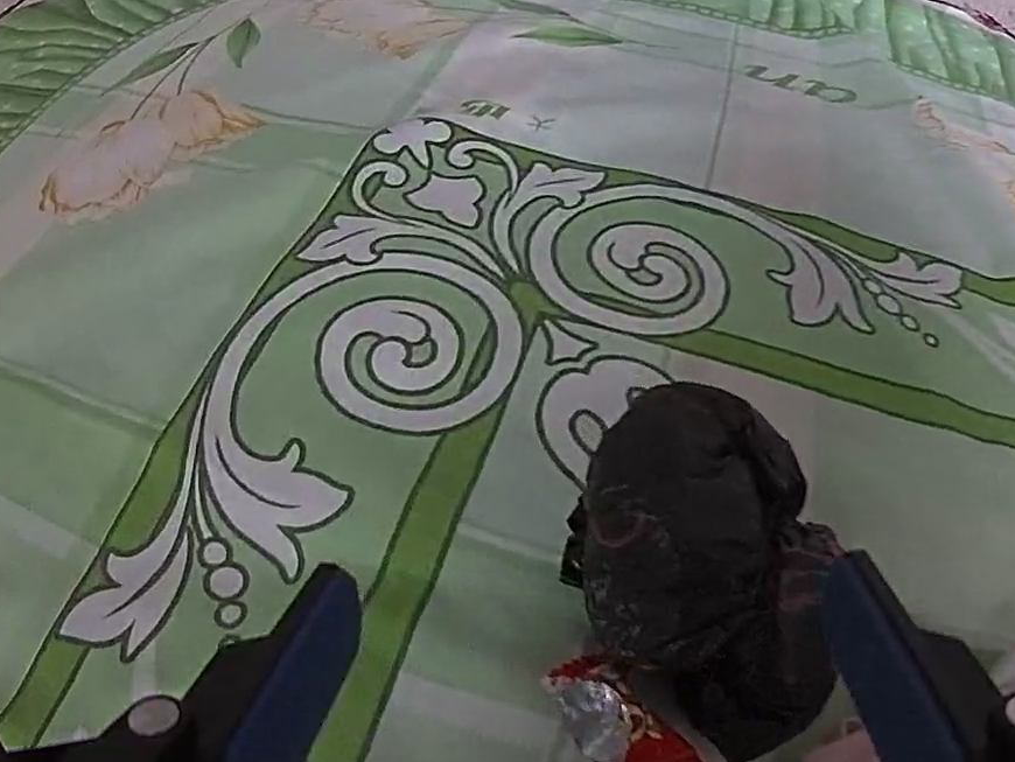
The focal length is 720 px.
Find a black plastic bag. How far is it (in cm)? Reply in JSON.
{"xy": [695, 565], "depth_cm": 14.9}
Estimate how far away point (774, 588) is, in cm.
15.3
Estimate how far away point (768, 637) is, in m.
0.150
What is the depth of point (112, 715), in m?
0.145
